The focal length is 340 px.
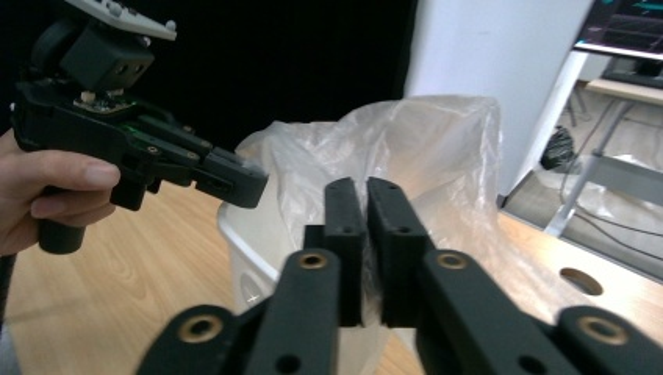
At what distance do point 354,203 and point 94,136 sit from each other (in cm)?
15.8

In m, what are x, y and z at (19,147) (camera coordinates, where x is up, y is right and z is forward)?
(0.021, -0.163, 0.177)

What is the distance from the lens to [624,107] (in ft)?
4.724

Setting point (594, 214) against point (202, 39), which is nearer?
point (202, 39)

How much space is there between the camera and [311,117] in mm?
1694

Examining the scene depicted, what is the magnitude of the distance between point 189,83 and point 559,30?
152.7 centimetres

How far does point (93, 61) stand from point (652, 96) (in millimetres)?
1670

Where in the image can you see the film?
(407,147)

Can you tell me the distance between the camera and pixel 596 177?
1589mm

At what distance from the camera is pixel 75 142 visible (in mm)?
175

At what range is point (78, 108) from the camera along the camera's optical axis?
175 mm

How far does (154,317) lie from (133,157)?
0.685 feet

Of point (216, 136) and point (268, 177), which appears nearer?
point (268, 177)

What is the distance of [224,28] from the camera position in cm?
123.5

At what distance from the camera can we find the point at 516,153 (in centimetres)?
172.9

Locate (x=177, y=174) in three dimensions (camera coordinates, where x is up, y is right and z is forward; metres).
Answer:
(0.008, -0.089, 0.197)

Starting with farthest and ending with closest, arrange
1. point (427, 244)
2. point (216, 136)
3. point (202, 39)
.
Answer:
1. point (216, 136)
2. point (202, 39)
3. point (427, 244)

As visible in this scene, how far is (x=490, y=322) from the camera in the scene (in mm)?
51
